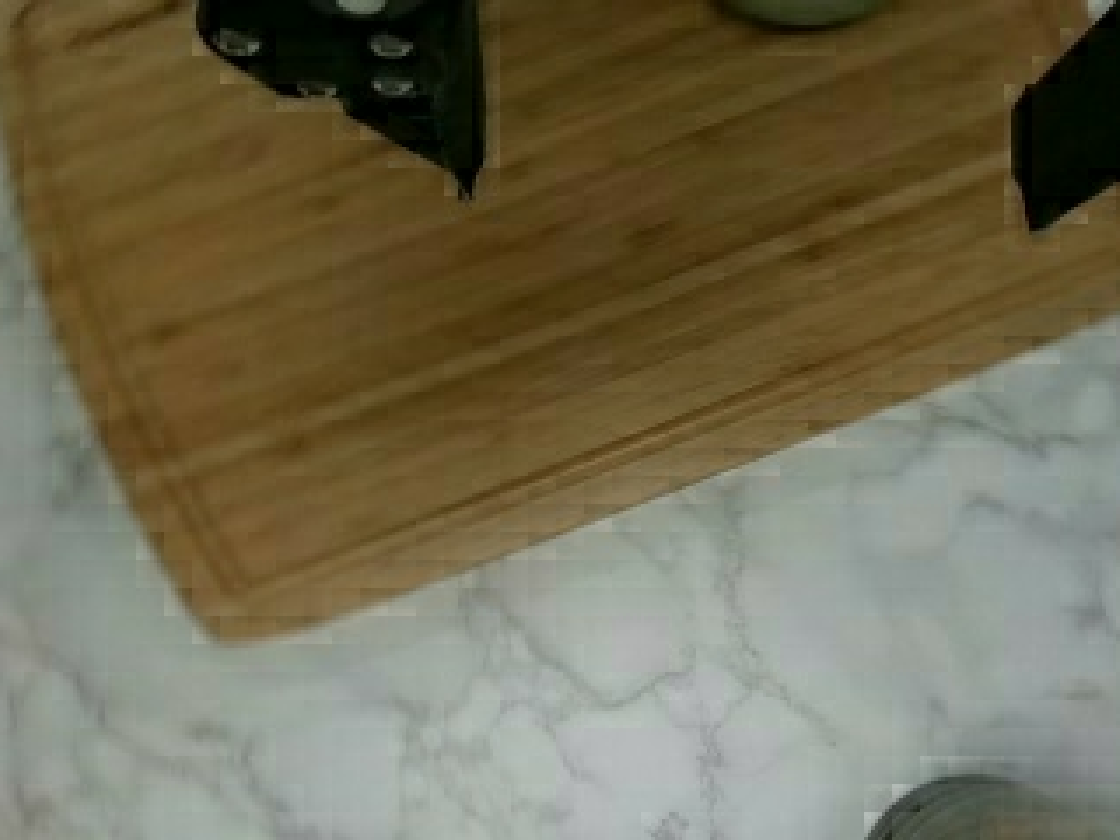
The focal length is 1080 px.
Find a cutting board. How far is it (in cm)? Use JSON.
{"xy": [404, 376], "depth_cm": 41.4}
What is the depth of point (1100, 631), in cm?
41.1
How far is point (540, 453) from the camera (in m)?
0.41
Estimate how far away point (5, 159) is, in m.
0.44
